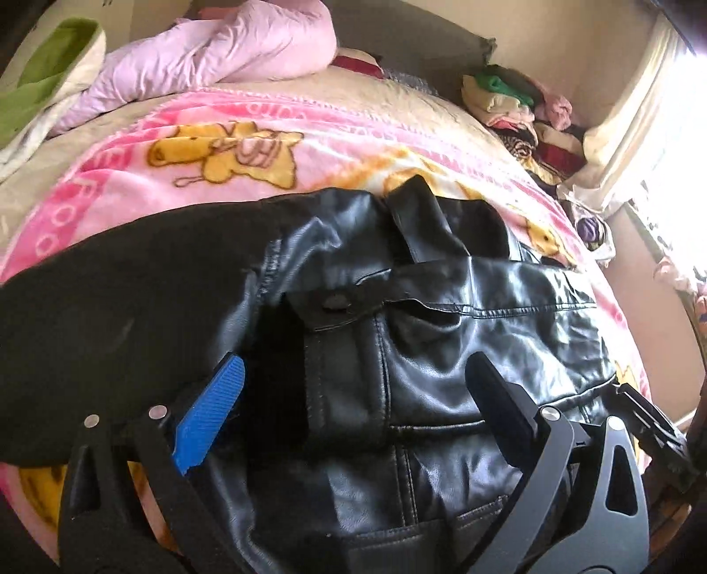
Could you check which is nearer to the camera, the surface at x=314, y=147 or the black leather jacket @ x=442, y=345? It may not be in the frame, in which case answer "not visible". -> The black leather jacket @ x=442, y=345 is nearer the lens.
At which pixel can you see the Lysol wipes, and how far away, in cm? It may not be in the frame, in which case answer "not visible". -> not visible
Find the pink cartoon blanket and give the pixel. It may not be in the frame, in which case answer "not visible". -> x=133, y=190
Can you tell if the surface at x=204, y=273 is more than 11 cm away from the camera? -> Yes
